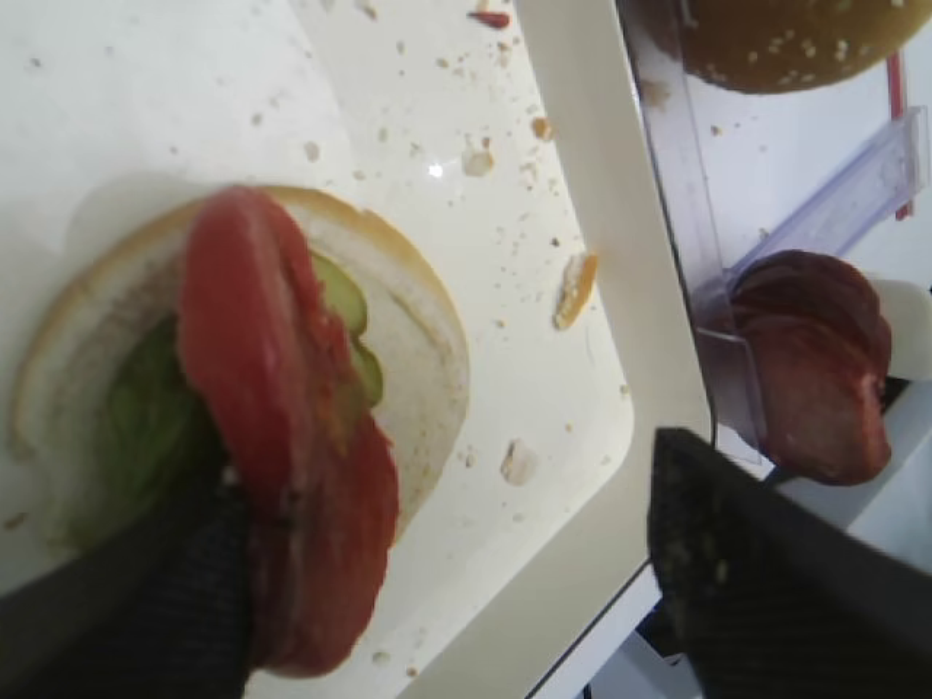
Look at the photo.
The lateral correction needed for the red tomato slice at column 264, row 348 is to the left.
The photo places the red tomato slice at column 264, row 348 at a depth of 3.9 inches.
In the gripper's frame, the red tomato slice at column 264, row 348 sits relative to its pointing line, up or down, at 1.2 inches up.
